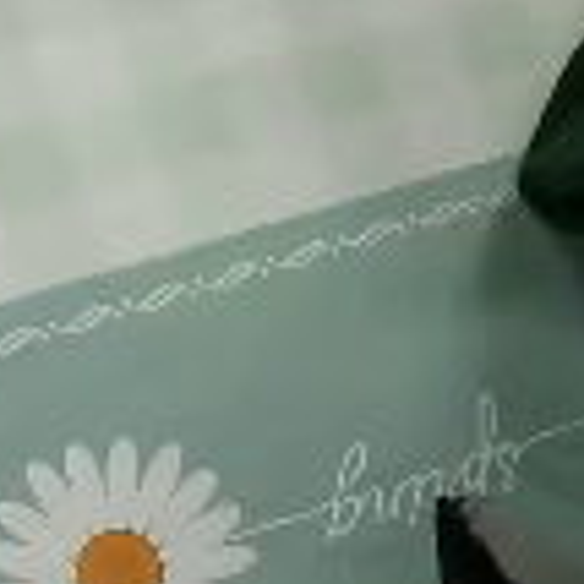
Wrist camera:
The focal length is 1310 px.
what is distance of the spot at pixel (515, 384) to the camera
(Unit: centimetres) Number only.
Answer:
60.7
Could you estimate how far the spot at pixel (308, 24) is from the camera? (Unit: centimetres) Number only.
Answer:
63.3
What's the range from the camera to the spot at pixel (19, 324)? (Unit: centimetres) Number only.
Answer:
57.7
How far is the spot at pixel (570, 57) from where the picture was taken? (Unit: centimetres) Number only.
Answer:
64.9
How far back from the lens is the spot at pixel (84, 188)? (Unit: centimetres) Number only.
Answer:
59.7
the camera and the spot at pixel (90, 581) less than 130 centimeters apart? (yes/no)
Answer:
yes
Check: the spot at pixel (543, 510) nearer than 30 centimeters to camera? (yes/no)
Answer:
no
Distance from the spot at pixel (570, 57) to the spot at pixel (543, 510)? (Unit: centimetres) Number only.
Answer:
22.0
